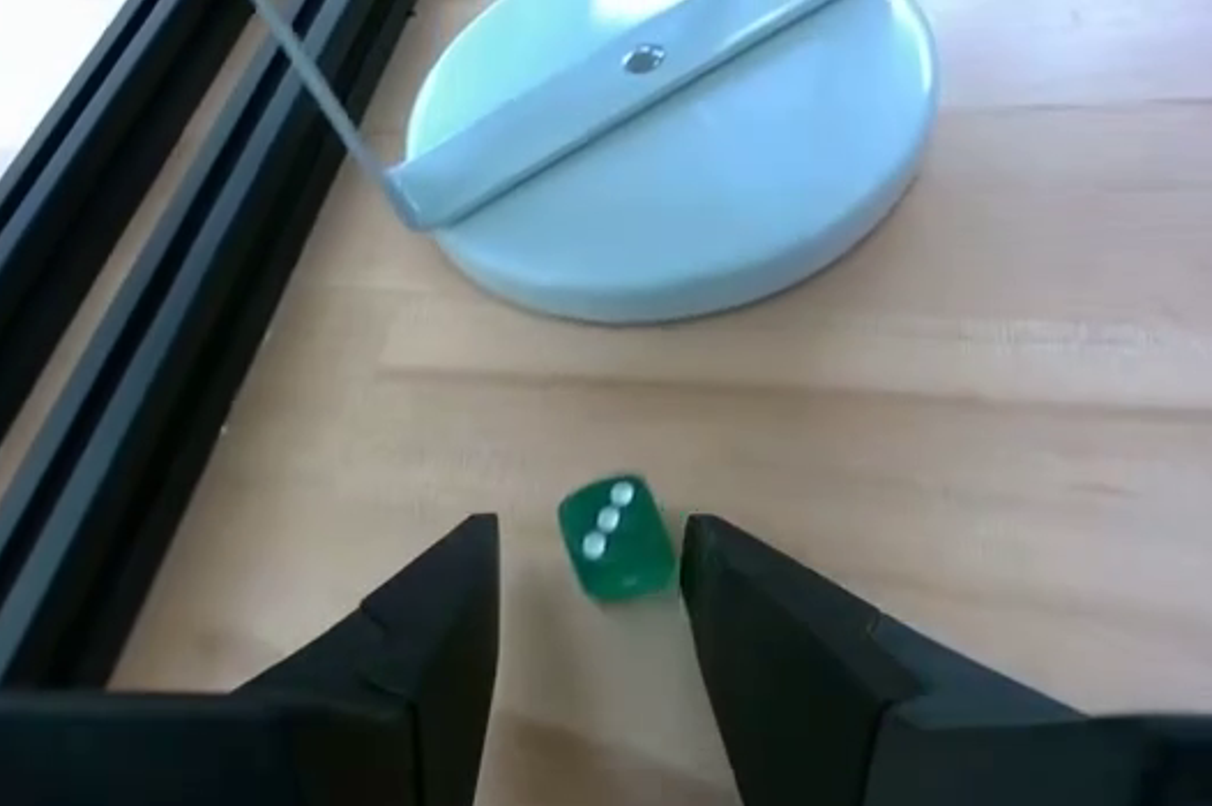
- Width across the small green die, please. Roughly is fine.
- The real-world width of the small green die is close to 15 millimeters.
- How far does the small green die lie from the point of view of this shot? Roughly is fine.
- From the look of it, the small green die is 110 millimeters from the camera.
